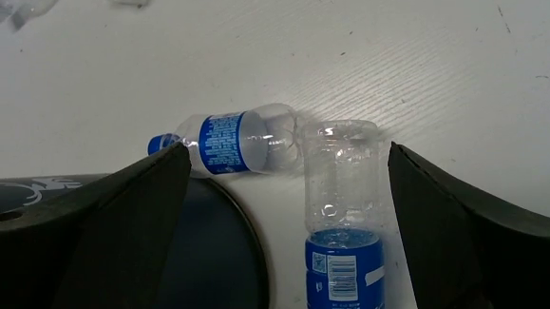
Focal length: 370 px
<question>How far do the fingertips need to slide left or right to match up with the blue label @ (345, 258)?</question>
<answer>Right: 37 millimetres.</answer>
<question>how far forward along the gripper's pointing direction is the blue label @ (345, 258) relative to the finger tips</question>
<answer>9 millimetres.</answer>
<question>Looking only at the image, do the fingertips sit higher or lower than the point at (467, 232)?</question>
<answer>Higher.</answer>
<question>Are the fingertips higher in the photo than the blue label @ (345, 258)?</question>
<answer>Yes.</answer>
